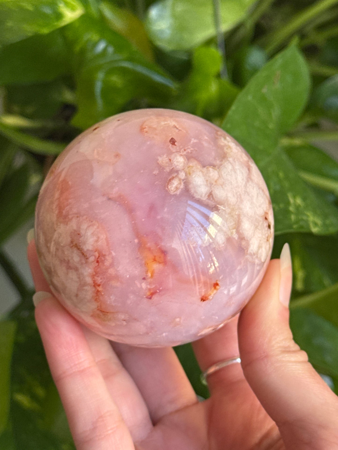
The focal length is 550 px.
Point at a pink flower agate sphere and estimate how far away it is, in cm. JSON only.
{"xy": [154, 228], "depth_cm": 12.5}
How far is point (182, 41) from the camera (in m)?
0.191
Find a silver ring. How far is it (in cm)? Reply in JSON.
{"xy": [218, 367], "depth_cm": 17.3}
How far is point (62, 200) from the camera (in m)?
0.132
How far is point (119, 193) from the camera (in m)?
0.127
